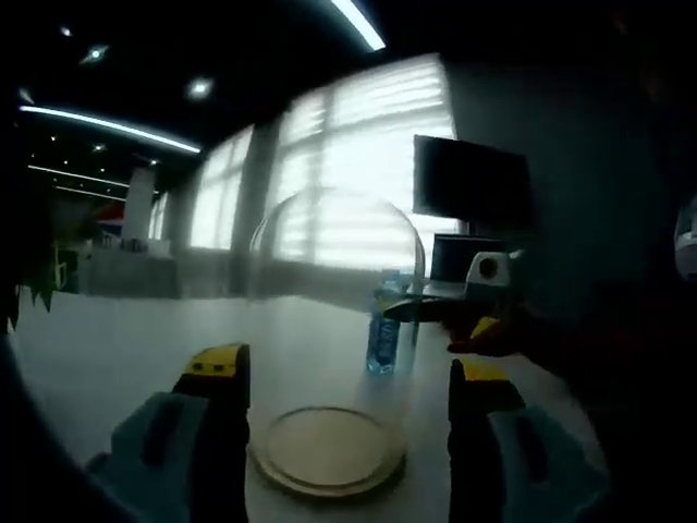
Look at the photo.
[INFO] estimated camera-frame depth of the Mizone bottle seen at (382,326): 426 mm
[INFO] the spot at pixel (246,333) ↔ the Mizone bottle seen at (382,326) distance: 389 mm
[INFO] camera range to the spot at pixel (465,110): 1200 mm
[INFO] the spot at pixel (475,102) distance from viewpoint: 1159 mm
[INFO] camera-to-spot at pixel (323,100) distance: 1890 mm
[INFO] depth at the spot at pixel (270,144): 2256 mm
